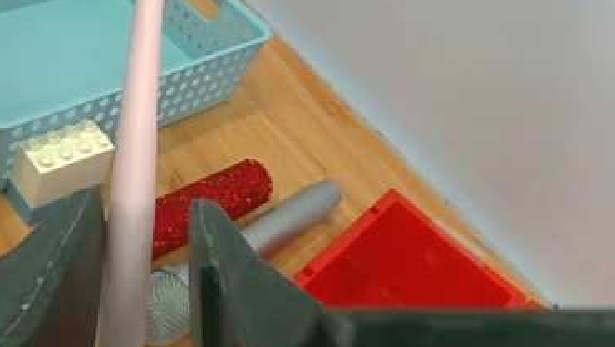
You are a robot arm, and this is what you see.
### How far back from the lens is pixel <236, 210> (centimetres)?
Looks like 55.6 cm.

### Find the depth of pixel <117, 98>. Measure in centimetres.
It's about 51.7 cm away.

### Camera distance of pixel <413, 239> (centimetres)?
55.7 cm or so.

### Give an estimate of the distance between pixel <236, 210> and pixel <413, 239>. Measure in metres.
Somewhere around 0.132 m.

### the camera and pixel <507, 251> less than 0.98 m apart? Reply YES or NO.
YES

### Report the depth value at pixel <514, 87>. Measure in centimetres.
Looks like 66.1 cm.

